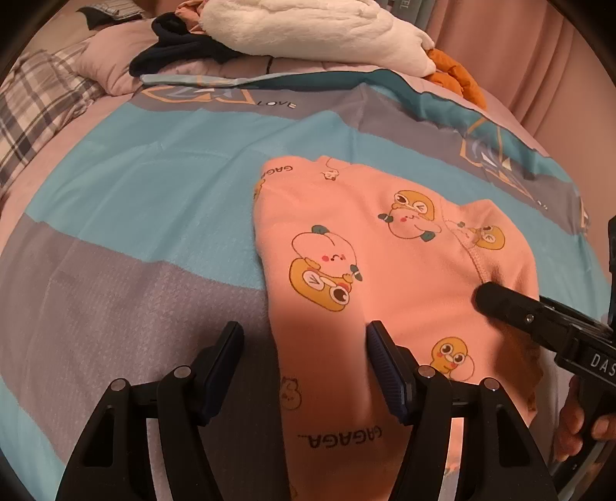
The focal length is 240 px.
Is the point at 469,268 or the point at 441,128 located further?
the point at 441,128

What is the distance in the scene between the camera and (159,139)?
0.188m

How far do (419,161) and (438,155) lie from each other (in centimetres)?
5.3

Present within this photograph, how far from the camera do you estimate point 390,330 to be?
106mm

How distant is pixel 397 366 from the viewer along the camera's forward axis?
74 mm

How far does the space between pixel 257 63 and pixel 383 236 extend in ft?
1.213

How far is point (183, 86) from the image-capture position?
0.268 metres

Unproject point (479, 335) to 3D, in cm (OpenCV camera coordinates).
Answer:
(9.7, 4.2, 10.1)

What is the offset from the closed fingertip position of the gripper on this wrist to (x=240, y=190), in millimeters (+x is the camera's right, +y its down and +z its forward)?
(-45, -83, 24)

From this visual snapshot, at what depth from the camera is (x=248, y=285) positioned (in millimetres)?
118

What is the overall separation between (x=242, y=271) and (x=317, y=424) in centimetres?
8.4

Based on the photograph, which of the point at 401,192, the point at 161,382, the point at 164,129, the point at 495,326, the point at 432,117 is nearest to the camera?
the point at 161,382

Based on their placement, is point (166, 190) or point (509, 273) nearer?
point (509, 273)

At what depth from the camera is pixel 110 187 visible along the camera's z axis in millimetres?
145

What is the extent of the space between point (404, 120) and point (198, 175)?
0.301 metres

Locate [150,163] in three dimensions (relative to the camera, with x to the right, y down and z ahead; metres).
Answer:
(-0.141, -0.088, 0.166)

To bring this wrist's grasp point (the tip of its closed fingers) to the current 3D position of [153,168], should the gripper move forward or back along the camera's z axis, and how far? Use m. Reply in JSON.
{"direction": "forward", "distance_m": 0.032}

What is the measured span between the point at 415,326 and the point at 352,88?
1.158 feet

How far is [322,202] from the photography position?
13.3 centimetres

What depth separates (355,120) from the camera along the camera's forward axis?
0.814ft

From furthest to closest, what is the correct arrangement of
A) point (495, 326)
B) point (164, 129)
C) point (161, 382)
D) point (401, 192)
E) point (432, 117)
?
point (432, 117), point (164, 129), point (401, 192), point (495, 326), point (161, 382)

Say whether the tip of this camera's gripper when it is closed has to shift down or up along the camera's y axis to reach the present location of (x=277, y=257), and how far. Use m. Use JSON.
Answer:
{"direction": "up", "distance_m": 0.036}

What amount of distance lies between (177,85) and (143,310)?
37.6 centimetres

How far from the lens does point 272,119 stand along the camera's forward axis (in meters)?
0.228

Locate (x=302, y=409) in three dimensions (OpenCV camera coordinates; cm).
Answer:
(-0.2, 5.6, 7.6)

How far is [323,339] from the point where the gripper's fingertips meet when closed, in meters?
0.039

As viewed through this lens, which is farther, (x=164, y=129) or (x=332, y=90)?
(x=332, y=90)
